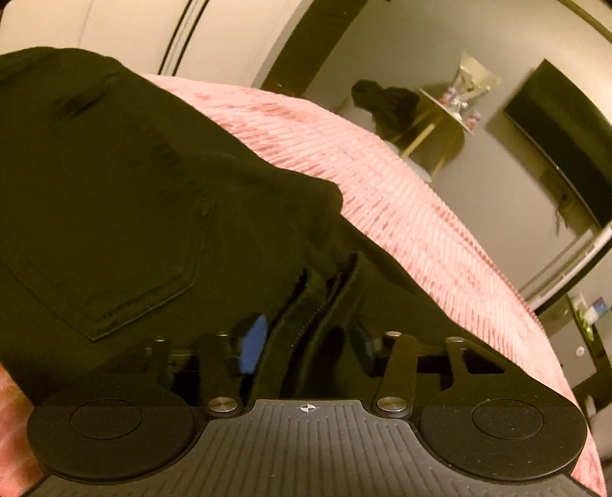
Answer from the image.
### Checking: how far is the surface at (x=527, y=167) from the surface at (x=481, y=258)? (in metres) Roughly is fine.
1.54

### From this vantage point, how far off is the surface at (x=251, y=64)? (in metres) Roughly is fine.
1.11

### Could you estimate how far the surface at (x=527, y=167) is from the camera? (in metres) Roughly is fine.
1.41

